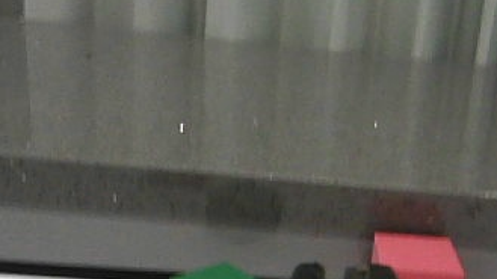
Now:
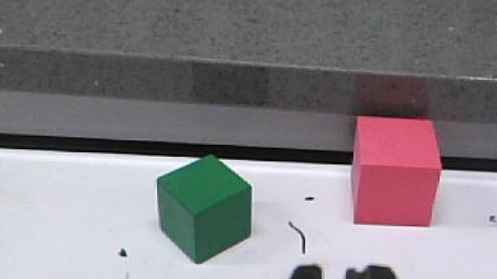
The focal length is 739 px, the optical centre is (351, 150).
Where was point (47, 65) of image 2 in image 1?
[68, 179]
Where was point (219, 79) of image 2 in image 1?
[237, 196]
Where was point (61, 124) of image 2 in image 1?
[71, 246]
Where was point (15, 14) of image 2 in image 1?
[42, 138]
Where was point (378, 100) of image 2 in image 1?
[395, 221]
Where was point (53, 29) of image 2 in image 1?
[78, 149]
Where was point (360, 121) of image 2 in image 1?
[377, 239]
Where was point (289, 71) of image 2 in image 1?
[307, 188]
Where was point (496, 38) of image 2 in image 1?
out of view
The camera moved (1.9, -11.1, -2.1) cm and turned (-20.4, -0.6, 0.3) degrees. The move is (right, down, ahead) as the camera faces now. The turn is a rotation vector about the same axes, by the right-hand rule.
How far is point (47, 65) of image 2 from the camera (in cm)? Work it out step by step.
Match in image 1: (68, 179)
Lens distortion: small
Corrected for the turn = (68, 179) rotated by (20.4, 0.6, -0.3) degrees = (62, -90)
Shift in y = -90 - 65 = -155 px
Pixels from centre = -90 - 150 = -240 px
Depth = (focal length · move down - pixels from centre · move ahead) / shift = (739 · (-11.1) - (-240) · (-2.1)) / (-155) = (-8202.9 - 504) / (-155) = -8706.9 / (-155) = 56.2 cm
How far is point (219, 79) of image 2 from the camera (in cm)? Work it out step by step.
Match in image 1: (237, 196)
Lens distortion: small
Corrected for the turn = (237, 196) rotated by (20.4, 0.6, -0.3) degrees = (240, -73)
Shift in y = -73 - 79 = -152 px
Pixels from centre = -73 - 150 = -223 px
Depth = (focal length · move down - pixels from centre · move ahead) / shift = (739 · (-11.1) - (-223) · (-2.1)) / (-152) = (-8202.9 - 468.3) / (-152) = -8671.2 / (-152) = 57.0 cm
